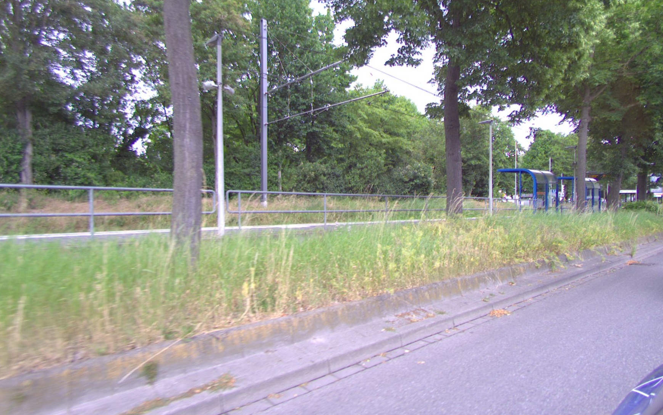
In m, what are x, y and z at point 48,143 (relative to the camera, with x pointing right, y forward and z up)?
(-11.98, 16.31, 2.61)

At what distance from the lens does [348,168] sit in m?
30.0

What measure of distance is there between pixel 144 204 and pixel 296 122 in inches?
401

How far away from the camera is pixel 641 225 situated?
43.1 feet

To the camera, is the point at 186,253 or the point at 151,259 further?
the point at 186,253

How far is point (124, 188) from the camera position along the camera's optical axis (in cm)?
675

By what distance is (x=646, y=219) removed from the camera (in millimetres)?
14254

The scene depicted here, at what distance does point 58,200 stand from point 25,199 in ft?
4.73

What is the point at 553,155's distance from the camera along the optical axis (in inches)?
2230

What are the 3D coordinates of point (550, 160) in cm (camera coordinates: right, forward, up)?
(3235, 5496, 666)

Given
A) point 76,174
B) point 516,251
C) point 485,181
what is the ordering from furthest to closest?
point 485,181
point 76,174
point 516,251

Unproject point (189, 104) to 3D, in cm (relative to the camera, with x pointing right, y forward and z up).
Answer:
(-176, 475, 124)

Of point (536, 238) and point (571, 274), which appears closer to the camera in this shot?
point (571, 274)

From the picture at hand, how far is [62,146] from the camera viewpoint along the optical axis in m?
16.7

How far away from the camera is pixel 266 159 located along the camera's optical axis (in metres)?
22.3

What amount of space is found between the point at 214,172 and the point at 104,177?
5698mm

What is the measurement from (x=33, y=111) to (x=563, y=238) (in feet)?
65.0

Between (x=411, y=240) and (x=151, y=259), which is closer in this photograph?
(x=151, y=259)

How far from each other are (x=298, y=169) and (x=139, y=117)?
41.8 feet

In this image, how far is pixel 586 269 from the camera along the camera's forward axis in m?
7.90

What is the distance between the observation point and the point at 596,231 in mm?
10036

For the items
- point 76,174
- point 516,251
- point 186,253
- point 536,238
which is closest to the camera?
point 186,253

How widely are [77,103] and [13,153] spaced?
10.2 ft
